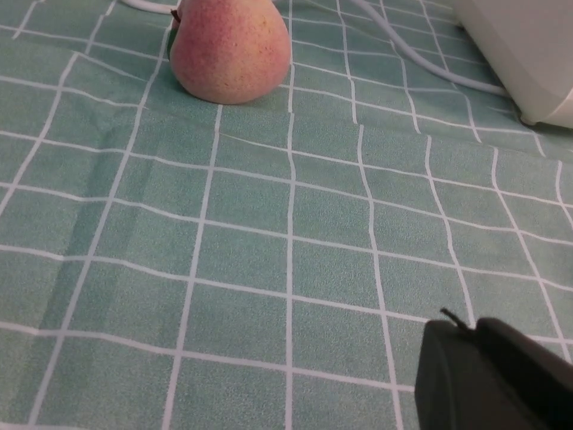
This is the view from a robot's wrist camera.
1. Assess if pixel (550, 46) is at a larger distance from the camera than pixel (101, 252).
yes
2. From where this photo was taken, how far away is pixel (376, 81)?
around 45.0 cm
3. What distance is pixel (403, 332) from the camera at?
around 26.7 cm
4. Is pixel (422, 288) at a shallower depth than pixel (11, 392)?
no
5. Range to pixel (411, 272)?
around 30.0 cm
